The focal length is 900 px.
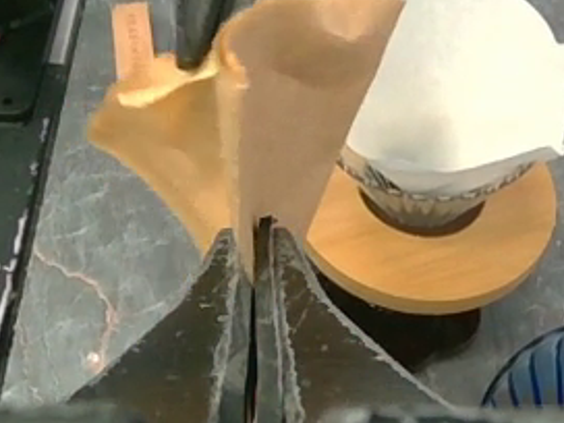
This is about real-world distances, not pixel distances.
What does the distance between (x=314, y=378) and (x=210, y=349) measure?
0.043 ft

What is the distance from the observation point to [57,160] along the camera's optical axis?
530 mm

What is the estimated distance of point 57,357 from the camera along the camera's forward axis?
1.493 ft

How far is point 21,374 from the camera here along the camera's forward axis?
450 millimetres

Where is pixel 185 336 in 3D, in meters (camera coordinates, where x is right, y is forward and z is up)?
(-0.010, 0.097, -0.013)

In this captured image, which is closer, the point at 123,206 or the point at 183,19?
the point at 183,19

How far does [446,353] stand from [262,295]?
1.182 feet

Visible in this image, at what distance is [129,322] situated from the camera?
46.7cm

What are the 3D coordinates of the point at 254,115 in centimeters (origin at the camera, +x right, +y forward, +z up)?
(-0.5, 14.6, 1.6)

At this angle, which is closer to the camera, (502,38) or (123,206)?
(502,38)

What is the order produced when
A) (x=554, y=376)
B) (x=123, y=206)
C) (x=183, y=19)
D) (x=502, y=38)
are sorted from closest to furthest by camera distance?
(x=183, y=19) < (x=554, y=376) < (x=502, y=38) < (x=123, y=206)

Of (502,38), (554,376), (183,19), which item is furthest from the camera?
(502,38)

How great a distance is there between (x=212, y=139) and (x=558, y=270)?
35.7cm

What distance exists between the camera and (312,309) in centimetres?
10.5

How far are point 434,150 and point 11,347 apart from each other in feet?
0.836

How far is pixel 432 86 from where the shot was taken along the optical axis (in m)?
0.343

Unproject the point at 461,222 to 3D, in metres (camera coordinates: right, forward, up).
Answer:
(0.077, 0.391, -0.004)

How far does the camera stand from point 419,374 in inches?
17.81

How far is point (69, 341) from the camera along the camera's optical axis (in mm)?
460

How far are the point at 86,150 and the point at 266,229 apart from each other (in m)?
0.414

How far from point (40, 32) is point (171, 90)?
438mm

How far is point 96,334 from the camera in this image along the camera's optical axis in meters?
0.463
